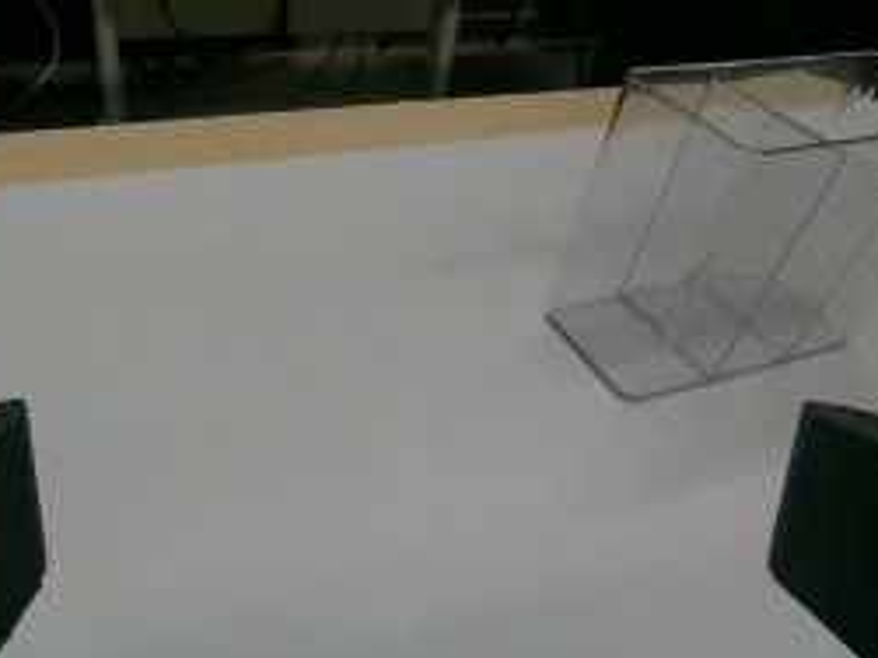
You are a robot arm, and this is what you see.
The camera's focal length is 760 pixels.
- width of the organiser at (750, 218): 6.3 in.
